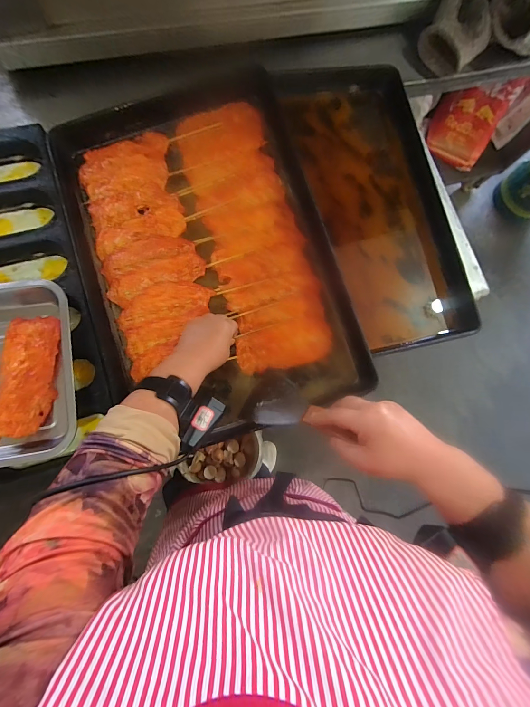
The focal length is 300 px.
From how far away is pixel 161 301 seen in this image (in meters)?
0.526

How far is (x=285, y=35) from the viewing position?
0.749m

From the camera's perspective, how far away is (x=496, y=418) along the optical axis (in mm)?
1428

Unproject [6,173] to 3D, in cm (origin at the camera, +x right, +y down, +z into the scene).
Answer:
(-47.8, -33.3, 55.9)

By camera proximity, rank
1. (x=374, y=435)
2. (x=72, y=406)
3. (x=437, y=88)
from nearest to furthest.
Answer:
(x=374, y=435)
(x=72, y=406)
(x=437, y=88)

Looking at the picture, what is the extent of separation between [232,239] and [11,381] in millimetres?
406

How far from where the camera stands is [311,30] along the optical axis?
0.749 m

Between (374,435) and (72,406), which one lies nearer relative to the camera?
(374,435)

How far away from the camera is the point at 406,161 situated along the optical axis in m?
0.656

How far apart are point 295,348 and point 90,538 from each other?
0.361 metres

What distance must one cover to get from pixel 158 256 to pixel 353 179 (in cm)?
43.7

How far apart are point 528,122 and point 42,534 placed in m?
2.008

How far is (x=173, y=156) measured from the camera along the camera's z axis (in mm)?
567

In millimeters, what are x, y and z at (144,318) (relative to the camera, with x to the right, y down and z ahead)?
(-209, -61, 523)

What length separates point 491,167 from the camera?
1.479m

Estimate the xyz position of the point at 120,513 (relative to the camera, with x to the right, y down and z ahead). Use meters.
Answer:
(-0.132, 0.146, 0.275)

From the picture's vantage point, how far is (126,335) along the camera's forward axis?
0.521 meters

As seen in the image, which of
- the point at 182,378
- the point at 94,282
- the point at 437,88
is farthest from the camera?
the point at 437,88

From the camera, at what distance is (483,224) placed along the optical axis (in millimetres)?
1621

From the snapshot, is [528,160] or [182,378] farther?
[528,160]

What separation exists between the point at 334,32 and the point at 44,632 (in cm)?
116.7

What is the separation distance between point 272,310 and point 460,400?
128.2cm

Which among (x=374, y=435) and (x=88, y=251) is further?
(x=88, y=251)
